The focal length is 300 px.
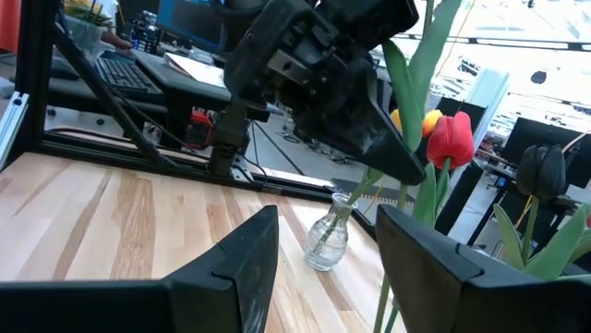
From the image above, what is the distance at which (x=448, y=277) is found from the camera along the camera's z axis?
0.204 feet

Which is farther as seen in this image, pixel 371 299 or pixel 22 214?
pixel 371 299

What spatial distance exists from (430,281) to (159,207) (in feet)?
1.819

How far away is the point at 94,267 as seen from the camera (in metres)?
0.373

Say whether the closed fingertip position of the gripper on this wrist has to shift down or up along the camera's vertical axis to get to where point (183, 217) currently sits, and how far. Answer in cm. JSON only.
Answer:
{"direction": "down", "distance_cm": 7.2}

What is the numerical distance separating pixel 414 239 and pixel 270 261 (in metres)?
0.041

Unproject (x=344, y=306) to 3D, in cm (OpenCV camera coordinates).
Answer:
(7.2, 22.0, 47.2)

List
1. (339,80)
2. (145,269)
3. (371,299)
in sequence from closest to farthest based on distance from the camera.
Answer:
(339,80), (145,269), (371,299)

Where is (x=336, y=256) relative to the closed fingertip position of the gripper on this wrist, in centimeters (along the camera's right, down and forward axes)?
(5.5, 13.9, 42.3)

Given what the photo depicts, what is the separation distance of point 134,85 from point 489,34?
4.578 meters

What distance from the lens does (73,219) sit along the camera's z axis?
1.433ft

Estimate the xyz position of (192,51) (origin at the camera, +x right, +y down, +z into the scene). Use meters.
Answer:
(-0.487, -0.528, 1.351)

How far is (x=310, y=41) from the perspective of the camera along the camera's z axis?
0.165 meters

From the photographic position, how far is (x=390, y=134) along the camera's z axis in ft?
0.611

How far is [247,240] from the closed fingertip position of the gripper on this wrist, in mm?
41

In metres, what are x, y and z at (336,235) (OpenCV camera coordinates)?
(0.065, 0.119, 0.527)

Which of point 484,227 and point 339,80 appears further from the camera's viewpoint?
point 484,227

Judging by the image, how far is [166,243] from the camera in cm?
46.1

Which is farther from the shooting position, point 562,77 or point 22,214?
point 562,77

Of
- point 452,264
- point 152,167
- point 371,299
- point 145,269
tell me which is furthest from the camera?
point 152,167

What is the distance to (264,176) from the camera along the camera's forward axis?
82.1 centimetres

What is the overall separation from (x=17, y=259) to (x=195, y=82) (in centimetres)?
78.0

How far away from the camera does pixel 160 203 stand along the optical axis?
0.556 m

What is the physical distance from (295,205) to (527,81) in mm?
4576

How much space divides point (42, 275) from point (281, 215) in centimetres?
42.8

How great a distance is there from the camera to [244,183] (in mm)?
739

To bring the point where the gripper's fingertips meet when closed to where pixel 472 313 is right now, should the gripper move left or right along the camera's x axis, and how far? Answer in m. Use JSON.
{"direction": "right", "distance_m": 0.022}
